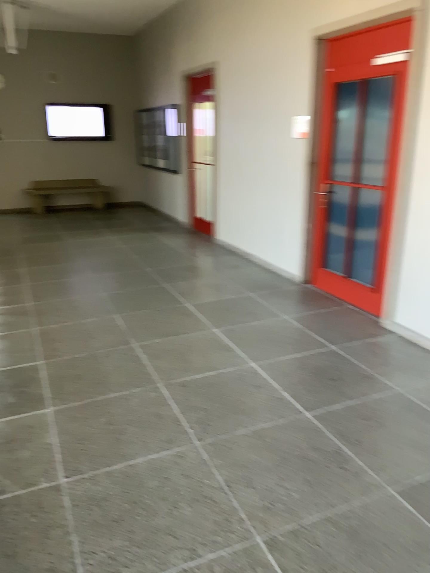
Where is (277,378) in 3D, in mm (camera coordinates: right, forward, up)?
(424, 3178, -655)

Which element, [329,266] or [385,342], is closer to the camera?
[385,342]

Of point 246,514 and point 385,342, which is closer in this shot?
point 246,514

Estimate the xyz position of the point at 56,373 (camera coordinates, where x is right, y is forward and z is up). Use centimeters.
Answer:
(-107, 323, -63)

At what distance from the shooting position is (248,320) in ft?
13.6

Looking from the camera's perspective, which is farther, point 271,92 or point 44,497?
point 271,92

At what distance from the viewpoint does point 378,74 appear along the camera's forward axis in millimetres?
3799

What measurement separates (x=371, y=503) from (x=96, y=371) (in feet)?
6.32

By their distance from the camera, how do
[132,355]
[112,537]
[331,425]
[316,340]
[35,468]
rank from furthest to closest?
[316,340] > [132,355] > [331,425] > [35,468] > [112,537]

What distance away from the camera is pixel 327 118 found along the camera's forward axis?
4500 millimetres

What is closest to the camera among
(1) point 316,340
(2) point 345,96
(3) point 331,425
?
(3) point 331,425

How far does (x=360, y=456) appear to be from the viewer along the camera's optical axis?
241cm

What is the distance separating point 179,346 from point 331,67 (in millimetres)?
2920

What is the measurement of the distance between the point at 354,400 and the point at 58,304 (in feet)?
9.41

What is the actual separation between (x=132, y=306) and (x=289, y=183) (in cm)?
201

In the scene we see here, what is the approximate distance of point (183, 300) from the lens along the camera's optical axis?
15.1ft

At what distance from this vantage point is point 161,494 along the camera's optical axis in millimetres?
2162

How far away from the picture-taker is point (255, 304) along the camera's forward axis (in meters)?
4.49

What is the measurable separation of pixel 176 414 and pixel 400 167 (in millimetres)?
2485

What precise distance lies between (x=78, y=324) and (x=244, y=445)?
6.81 ft

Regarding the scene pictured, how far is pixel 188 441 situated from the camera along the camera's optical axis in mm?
2533

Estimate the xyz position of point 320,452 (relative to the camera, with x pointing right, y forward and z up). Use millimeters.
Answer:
(545, 2443, -882)

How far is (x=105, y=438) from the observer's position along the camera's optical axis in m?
2.55
